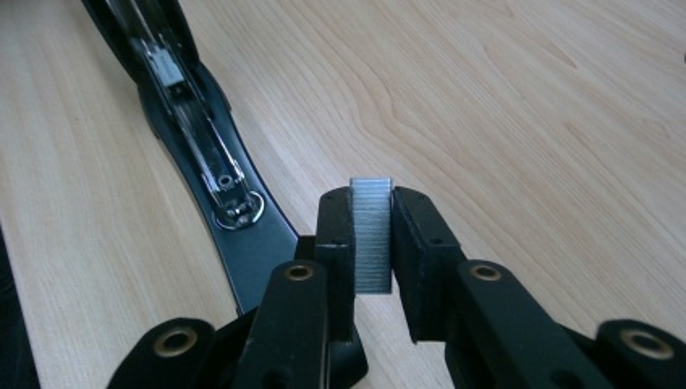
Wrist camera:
What's the depth of point 353,31 in this frame?
A) 1381 mm B) 294 mm C) 136 mm D) 637 mm
B
Judging from the image, how far is point 353,31 from point 217,54?
A) 405 mm B) 112 mm C) 213 mm
B
Not the pixel distance, the real one: how far is point 172,227 from point 26,367?
A) 251 mm B) 58 mm C) 154 mm D) 95 mm
D
